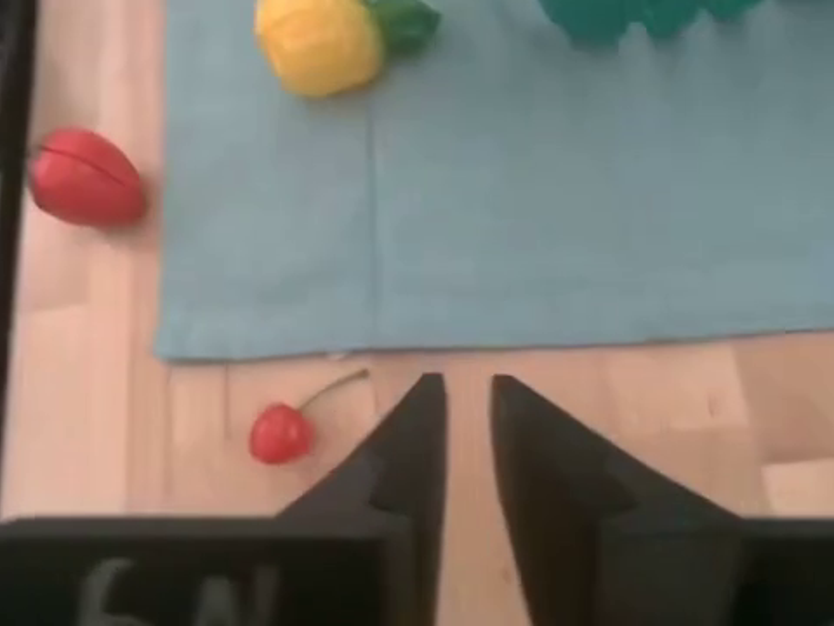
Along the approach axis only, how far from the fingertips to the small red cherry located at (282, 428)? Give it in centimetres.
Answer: About 9.8 centimetres
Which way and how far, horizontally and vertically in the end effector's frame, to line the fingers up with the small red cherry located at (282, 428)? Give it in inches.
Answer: Left: 2.6 inches and down: 2.7 inches
